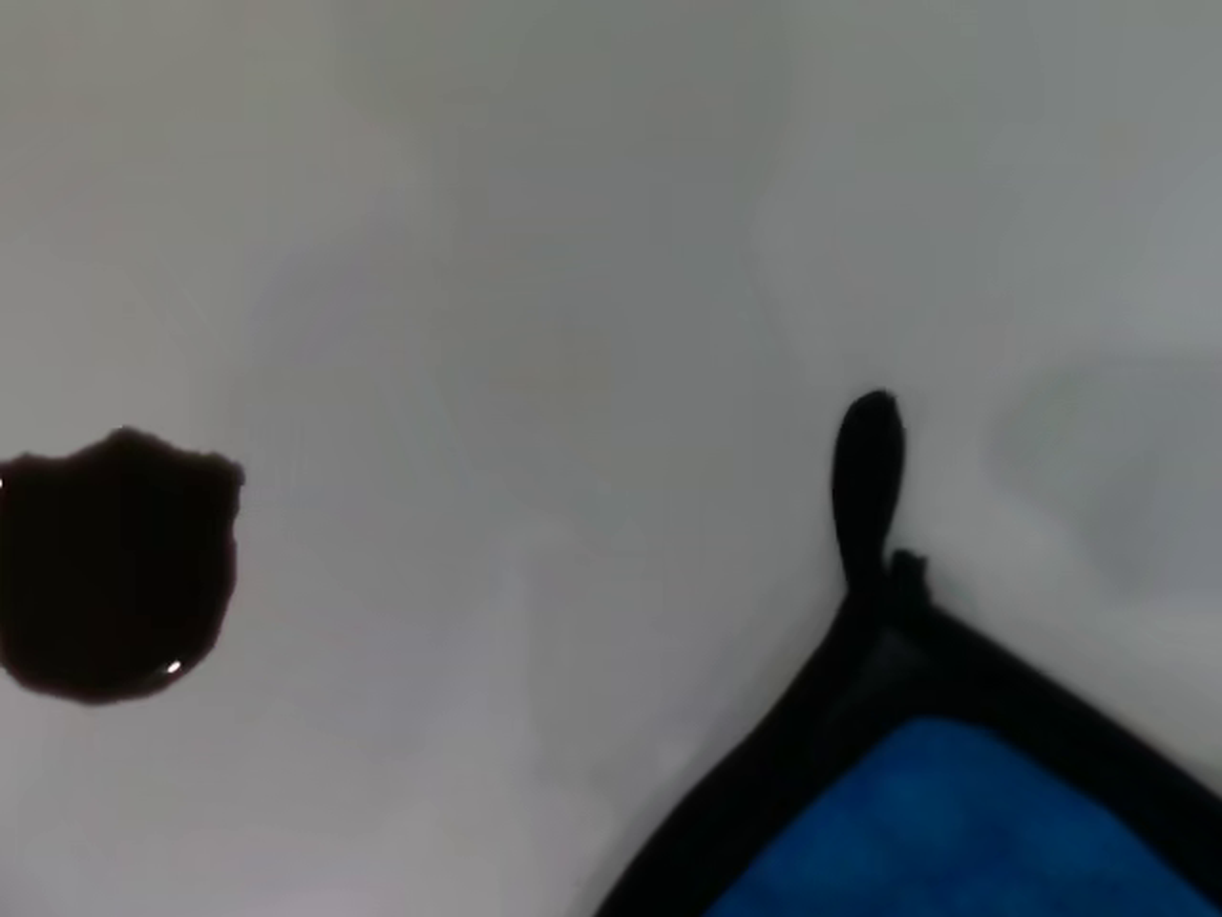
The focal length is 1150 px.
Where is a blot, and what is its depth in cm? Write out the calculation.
Pixel: (115, 564)
Edges: (122, 428), (122, 700)
Size in the image = 700 - 428 = 272 px
True size: about 5.8 cm
Depth = focal length * true size / size in the image = 1150 * 5.8 / 272 = 24.5 cm
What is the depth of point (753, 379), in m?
0.252
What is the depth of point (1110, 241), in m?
0.256
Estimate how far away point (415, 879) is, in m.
0.234
